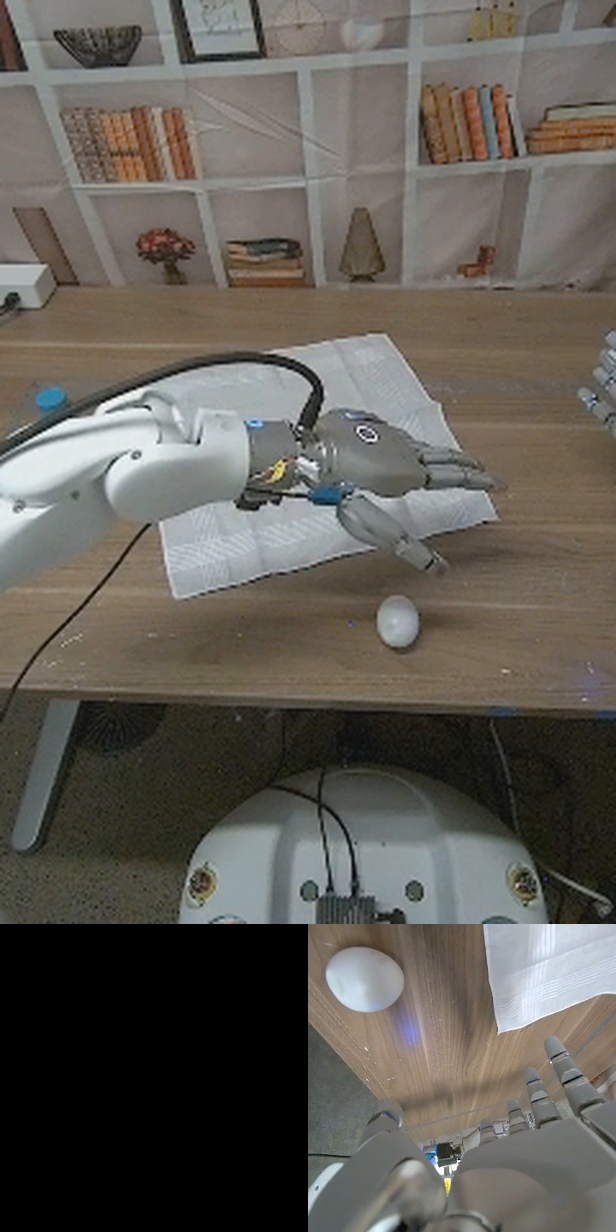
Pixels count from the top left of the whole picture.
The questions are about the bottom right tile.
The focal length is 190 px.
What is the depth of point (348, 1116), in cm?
82.1
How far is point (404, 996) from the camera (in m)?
0.20
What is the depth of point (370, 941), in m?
0.15
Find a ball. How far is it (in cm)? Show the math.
Position in the image: (365, 977)
Opposite edges: (345, 1006), (381, 952)
Size in pixels = √((381 − 345)² + (1006 − 952)²) = 65 px
True size ≈ 4.9 cm
Depth = focal length × true size ÷ size in pixels = 190 × 4.9 ÷ 65 = 14.3 cm
